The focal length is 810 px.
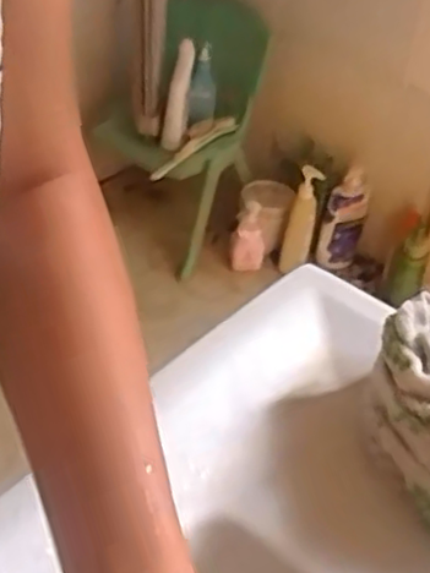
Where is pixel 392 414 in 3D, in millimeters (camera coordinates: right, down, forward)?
(95, 66, 445)

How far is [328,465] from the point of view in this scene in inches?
18.77

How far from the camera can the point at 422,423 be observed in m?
0.42

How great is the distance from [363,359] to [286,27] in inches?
53.42

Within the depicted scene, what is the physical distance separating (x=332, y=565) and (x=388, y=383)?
0.10 metres

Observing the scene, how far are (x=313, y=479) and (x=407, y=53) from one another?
1.24 m

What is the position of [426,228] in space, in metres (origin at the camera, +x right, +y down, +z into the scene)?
(0.424, -0.118, 1.608)

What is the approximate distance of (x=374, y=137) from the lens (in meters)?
1.65

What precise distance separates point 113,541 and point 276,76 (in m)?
1.59

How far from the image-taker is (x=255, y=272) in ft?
5.79

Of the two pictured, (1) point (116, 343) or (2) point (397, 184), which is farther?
(2) point (397, 184)

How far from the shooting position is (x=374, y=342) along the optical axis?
525 mm

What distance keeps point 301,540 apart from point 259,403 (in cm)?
8.3

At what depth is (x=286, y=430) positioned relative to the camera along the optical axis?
485 millimetres

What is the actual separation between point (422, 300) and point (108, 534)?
0.784 feet

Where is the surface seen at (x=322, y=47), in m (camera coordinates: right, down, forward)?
(0.233, -0.514, 1.676)

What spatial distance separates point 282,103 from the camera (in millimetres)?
1792

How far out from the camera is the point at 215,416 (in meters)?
0.48

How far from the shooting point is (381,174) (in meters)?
1.66

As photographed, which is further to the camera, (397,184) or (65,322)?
(397,184)
